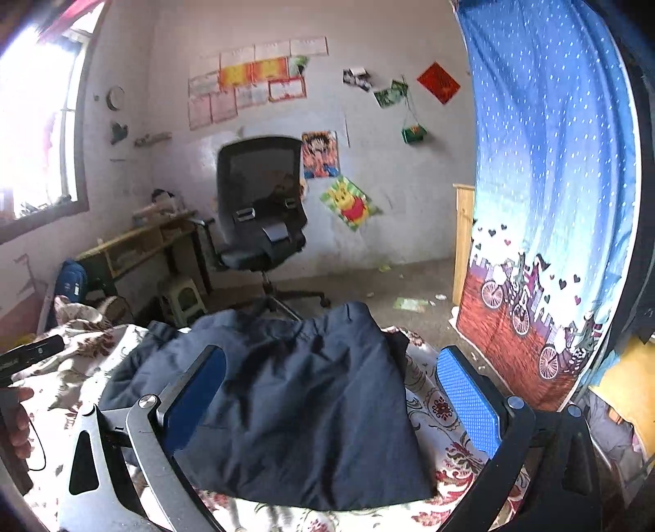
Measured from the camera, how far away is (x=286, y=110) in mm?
1553

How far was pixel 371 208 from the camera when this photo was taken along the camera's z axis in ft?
6.20

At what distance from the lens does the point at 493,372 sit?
0.75 metres

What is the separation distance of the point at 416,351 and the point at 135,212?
195.5 cm

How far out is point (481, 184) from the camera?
70.5 centimetres

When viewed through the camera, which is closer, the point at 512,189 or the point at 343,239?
the point at 512,189

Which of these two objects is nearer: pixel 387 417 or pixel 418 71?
pixel 387 417

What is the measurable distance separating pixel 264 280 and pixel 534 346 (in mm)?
1299

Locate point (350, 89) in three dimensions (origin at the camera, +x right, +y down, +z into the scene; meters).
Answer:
(0.159, -1.424, 1.504)

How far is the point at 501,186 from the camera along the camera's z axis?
64.5 centimetres

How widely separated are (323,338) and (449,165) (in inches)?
78.71

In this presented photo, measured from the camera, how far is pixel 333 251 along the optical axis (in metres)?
2.00

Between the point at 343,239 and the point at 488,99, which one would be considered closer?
the point at 488,99

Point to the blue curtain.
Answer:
(552, 183)

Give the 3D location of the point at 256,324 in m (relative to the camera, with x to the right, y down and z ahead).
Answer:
(-0.119, 0.078, 0.393)

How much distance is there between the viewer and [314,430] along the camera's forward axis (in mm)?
247

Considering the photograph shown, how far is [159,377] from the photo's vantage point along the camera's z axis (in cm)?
29.8

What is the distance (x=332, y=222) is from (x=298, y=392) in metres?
1.73
